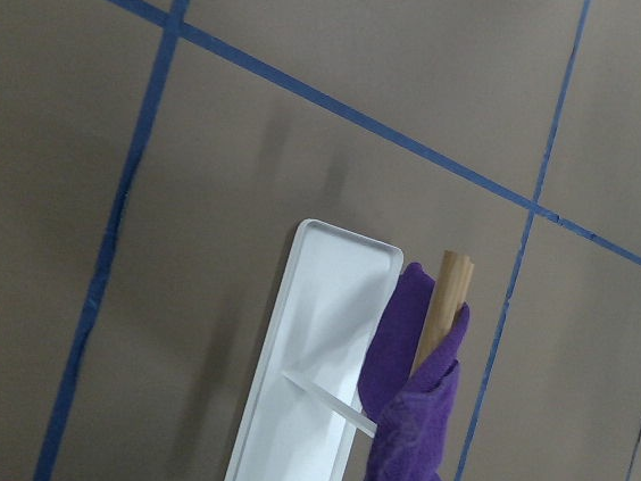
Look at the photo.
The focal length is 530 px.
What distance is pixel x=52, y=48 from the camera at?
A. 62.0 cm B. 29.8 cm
B. 29.8 cm

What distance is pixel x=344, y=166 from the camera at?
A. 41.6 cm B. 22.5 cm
A. 41.6 cm

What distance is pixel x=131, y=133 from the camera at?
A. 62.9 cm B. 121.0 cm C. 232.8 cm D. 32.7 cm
D. 32.7 cm

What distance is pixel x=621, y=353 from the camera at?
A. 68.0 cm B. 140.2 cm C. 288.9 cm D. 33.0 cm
A. 68.0 cm

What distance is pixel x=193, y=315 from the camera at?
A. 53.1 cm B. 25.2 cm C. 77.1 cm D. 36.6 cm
D. 36.6 cm

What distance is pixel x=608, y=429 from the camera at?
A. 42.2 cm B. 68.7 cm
B. 68.7 cm

